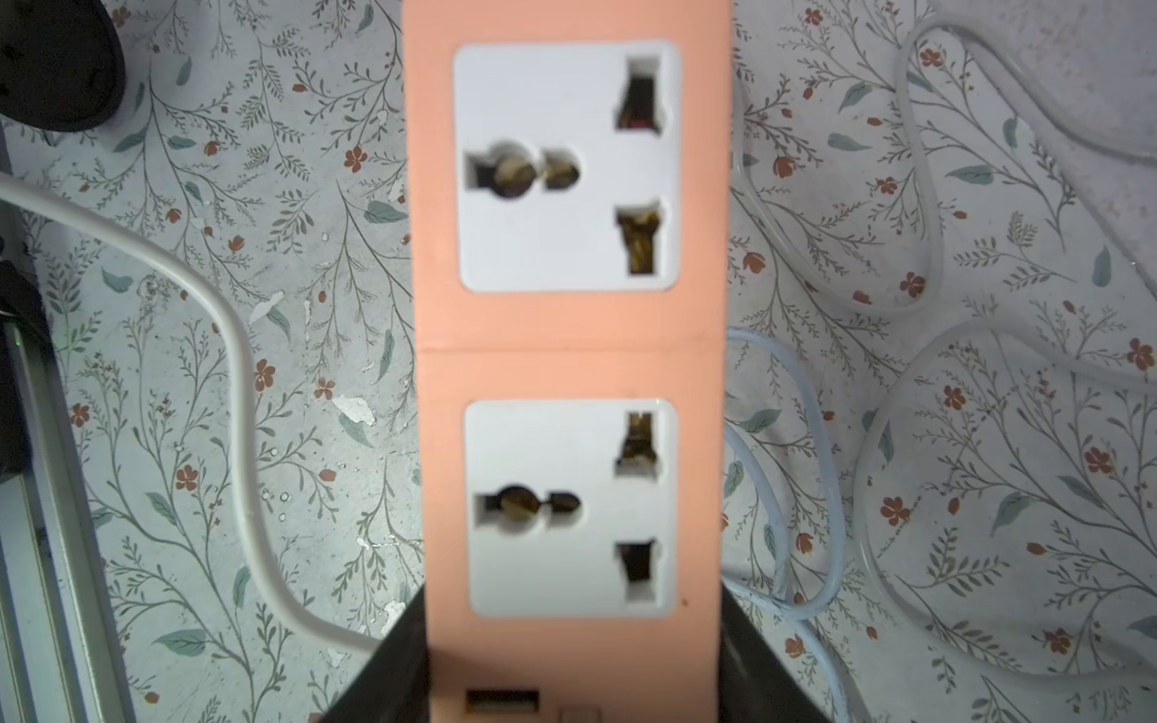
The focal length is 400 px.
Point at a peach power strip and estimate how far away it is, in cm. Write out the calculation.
Pixel: (568, 103)
Edges: (417, 361), (724, 361)
Size in the image = 724 - 417 = 307 px
Real size ~ 5.2 cm
Depth = focal length * real size / size in the image = 400 * 5.2 / 307 = 6.8 cm
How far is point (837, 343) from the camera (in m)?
0.28
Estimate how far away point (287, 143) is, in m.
0.32
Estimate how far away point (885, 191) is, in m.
0.29
